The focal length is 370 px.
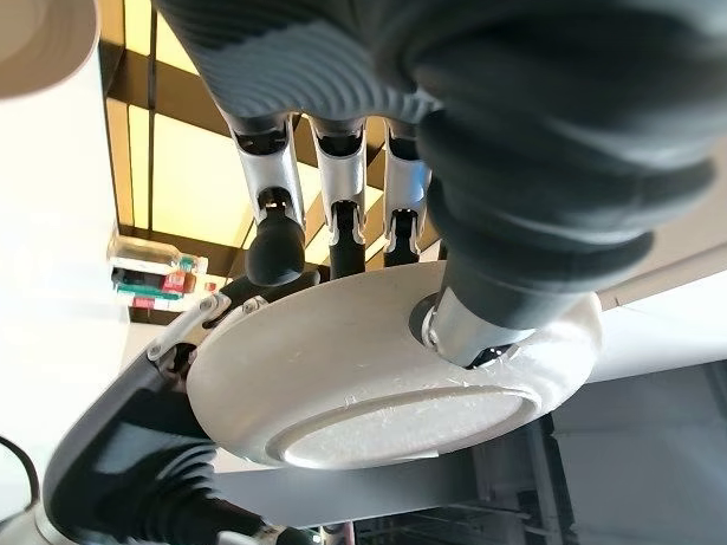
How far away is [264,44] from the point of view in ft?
0.24

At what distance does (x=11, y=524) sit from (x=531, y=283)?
0.25m

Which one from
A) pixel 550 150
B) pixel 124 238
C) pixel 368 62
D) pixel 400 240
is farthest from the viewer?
pixel 124 238

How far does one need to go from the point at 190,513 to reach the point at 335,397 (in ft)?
0.41

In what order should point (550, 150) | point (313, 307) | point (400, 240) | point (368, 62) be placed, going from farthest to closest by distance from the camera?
point (400, 240) > point (313, 307) > point (368, 62) > point (550, 150)

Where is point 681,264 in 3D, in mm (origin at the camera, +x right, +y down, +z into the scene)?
(472, -11, 548)

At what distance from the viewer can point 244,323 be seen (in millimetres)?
132

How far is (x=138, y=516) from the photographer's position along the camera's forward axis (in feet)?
0.59

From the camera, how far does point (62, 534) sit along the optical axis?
0.17 m

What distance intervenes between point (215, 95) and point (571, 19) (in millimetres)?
76

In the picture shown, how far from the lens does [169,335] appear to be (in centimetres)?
17.8

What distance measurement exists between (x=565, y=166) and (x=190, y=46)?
7.2cm

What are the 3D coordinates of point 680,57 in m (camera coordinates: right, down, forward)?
(0.036, -0.024, 0.043)

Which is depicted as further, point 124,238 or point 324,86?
point 124,238

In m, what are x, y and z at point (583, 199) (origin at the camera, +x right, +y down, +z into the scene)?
(0.032, -0.010, 0.054)

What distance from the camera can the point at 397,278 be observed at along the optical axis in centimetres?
11.6

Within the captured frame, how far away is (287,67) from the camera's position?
3.06 inches

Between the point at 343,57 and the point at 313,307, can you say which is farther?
the point at 313,307

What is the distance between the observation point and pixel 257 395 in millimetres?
135

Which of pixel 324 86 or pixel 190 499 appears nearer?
pixel 324 86

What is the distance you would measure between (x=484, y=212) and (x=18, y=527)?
0.24 meters

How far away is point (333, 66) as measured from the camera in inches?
3.01

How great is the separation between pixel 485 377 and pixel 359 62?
0.11 metres
